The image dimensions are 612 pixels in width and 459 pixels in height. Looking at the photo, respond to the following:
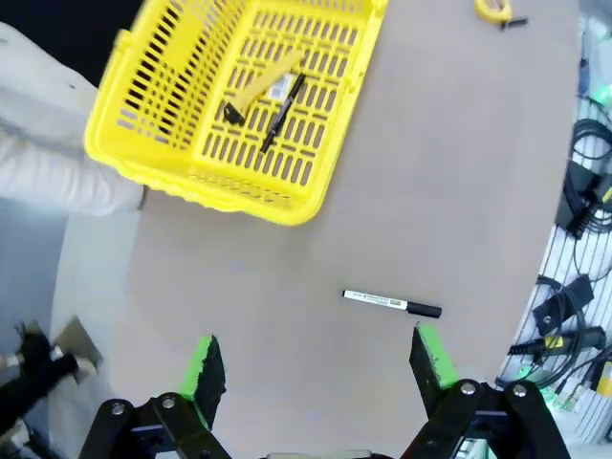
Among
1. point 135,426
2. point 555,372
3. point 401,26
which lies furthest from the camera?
point 555,372

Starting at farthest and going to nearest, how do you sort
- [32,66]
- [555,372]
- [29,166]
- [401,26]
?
[555,372] > [401,26] > [29,166] > [32,66]

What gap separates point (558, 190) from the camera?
416 millimetres

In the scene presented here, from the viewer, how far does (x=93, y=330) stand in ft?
4.93

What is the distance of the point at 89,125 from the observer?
0.987ft

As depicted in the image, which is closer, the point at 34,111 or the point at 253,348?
the point at 34,111

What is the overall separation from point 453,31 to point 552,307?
52.8cm

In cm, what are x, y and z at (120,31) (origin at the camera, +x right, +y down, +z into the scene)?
(-24.7, -26.9, 36.1)

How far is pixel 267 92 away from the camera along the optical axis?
46.3 centimetres

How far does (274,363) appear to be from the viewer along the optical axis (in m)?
0.48

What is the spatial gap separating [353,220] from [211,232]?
0.20 m

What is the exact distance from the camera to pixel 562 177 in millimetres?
415

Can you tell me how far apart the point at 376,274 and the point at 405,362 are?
135 mm

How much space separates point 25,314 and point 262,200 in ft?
7.25

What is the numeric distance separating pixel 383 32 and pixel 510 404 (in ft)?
1.66

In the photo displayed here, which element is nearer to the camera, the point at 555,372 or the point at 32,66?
the point at 32,66

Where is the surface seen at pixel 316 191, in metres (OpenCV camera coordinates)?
(0.009, -0.032, 0.274)

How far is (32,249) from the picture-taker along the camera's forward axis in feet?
5.23

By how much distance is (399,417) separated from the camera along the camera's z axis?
17.74 inches

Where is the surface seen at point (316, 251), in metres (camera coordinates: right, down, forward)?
(0.016, 0.026, 0.467)

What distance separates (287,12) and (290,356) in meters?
0.51

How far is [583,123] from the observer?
525 millimetres

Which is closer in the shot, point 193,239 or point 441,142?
point 441,142
